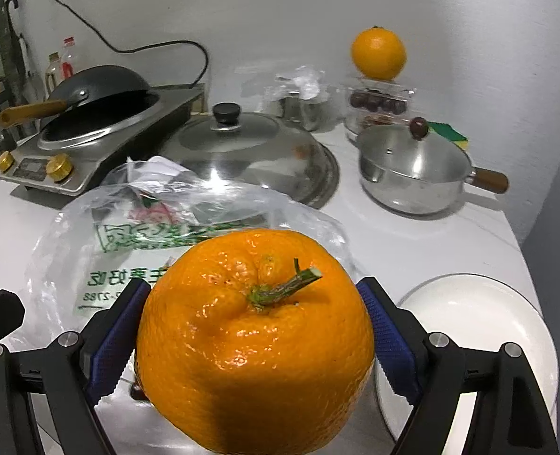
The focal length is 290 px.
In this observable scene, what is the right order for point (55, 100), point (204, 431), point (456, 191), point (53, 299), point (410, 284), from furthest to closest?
1. point (55, 100)
2. point (456, 191)
3. point (410, 284)
4. point (53, 299)
5. point (204, 431)

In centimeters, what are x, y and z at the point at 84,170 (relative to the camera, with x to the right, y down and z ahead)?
(-26.1, -7.2, 31.9)

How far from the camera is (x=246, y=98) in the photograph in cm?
63.4

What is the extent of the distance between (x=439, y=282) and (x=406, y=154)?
191 millimetres

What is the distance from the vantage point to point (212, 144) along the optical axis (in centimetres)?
37.3

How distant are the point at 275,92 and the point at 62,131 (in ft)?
1.330

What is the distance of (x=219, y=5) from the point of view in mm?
497

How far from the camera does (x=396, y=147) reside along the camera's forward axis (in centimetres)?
35.5

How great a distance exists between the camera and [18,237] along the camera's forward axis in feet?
1.048

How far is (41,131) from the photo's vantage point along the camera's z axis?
437 millimetres

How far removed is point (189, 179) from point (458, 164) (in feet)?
1.128

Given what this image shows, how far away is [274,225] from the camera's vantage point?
0.851ft

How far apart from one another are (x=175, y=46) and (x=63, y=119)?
1.095 ft

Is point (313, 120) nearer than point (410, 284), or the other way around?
point (410, 284)

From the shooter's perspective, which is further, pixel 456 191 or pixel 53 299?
pixel 456 191

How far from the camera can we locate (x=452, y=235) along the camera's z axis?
320 mm

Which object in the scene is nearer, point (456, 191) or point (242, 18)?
point (456, 191)

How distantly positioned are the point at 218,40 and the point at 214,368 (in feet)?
2.240

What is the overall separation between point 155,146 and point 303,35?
0.385 meters

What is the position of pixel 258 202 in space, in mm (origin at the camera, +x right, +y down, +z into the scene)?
(-20, -23, 265)

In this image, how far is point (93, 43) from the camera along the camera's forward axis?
0.594 meters

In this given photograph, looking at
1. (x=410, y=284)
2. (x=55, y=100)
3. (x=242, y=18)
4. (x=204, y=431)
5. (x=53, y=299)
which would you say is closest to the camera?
(x=204, y=431)

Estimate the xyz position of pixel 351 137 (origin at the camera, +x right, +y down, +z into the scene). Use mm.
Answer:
(133, -162, 504)
